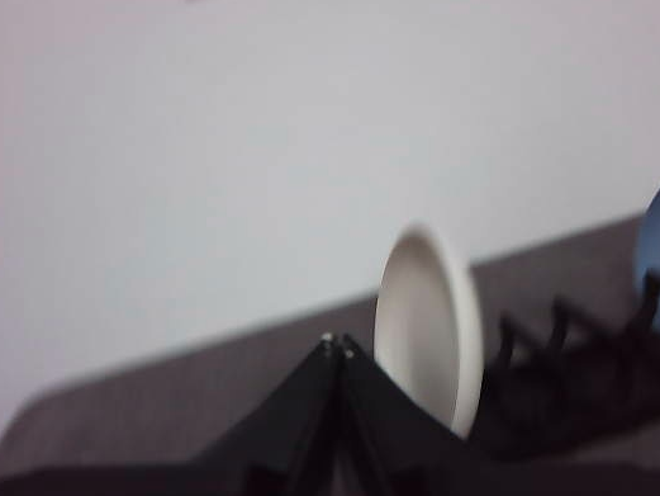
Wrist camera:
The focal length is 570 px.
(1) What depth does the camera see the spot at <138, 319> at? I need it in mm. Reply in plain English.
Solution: The depth of the spot at <138, 319> is 816mm.
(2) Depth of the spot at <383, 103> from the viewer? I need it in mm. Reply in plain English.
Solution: The depth of the spot at <383, 103> is 798mm.
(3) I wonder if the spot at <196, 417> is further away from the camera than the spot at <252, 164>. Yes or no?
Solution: no
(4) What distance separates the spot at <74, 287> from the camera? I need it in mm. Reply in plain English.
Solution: The distance from the camera to the spot at <74, 287> is 792mm.
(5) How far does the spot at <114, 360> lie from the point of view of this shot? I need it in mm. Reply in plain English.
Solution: Measured from the camera, the spot at <114, 360> is 827mm away.
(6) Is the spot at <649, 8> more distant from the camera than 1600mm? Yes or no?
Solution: no
